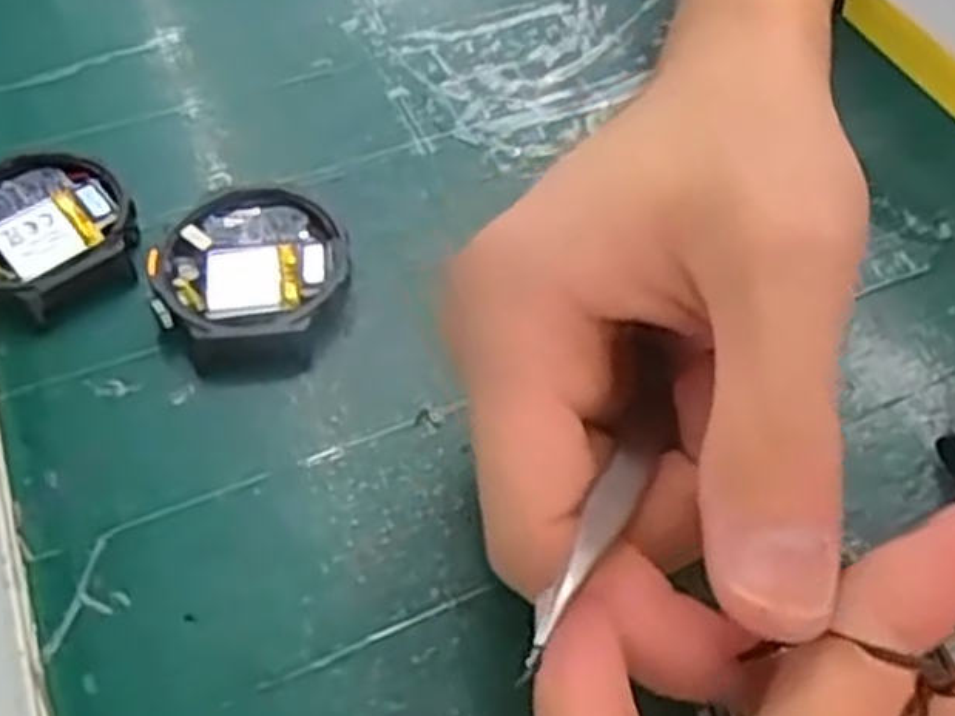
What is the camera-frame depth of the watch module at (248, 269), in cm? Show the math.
Edges: (144, 265), (350, 265)
True size across the view ≈ 5.3 cm
Size in the image = 350 - 144 = 206 px
Focal length ≈ 1060 px
Distance = focal length × true size / size in the image = 1060 × 5.3 / 206 = 27.3 cm
